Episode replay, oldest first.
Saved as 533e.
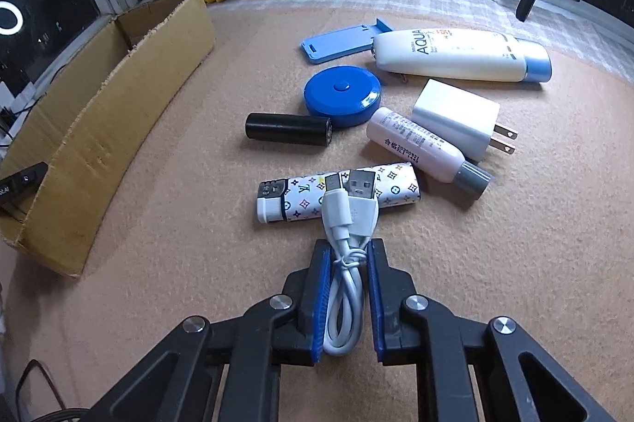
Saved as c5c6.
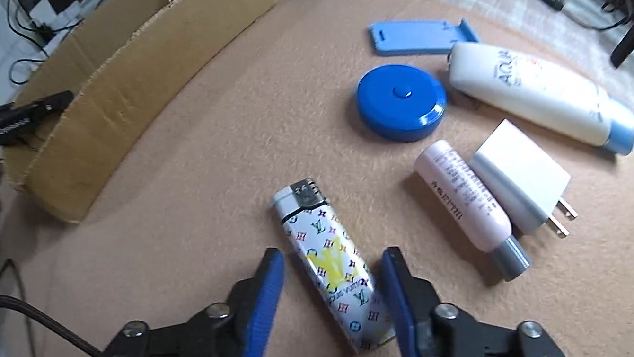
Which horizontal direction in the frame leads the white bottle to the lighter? left
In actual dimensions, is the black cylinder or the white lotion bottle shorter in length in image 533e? the black cylinder
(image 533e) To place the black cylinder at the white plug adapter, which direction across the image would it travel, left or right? right
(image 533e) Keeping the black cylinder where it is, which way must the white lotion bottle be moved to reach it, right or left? left
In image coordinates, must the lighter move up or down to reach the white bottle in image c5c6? up
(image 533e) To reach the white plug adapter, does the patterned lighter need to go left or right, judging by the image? right
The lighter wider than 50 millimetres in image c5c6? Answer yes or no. no
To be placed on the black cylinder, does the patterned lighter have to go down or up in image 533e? up
